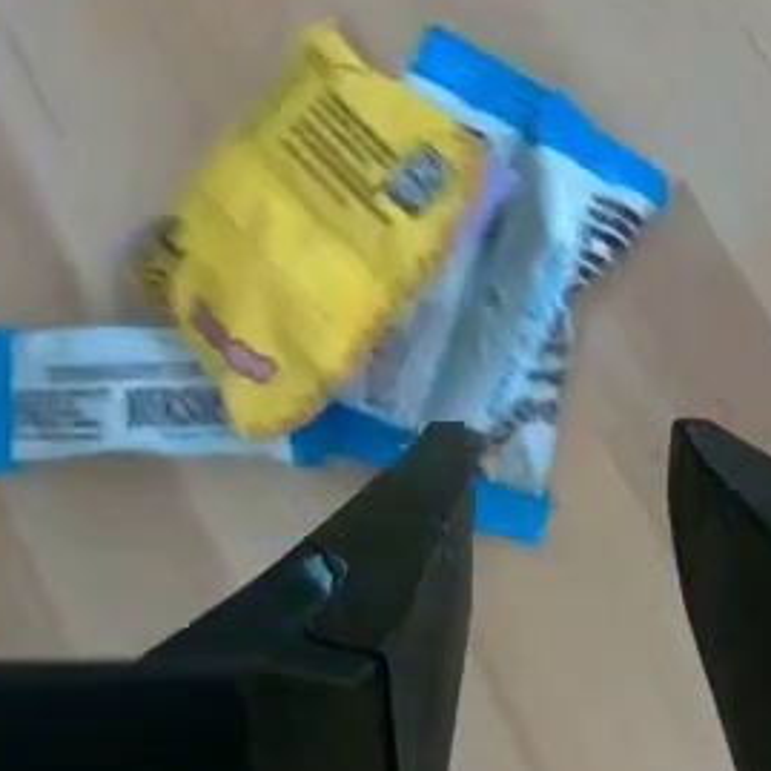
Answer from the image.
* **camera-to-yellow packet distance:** 18.2 cm
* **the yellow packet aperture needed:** 7.0 cm
